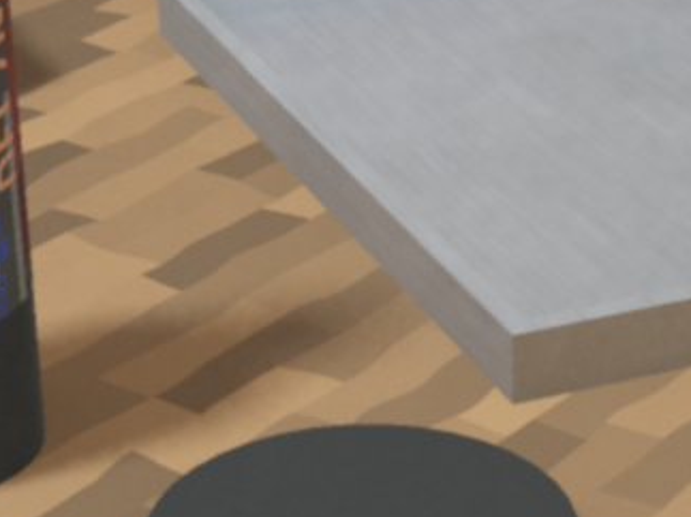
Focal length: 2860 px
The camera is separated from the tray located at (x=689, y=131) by 807 millimeters.
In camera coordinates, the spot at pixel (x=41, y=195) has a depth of 788 millimeters.
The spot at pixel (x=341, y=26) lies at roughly 890 millimeters from the camera.
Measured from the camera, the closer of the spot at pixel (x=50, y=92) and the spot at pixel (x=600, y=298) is the spot at pixel (x=600, y=298).
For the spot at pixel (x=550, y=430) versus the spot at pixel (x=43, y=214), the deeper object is the spot at pixel (x=43, y=214).
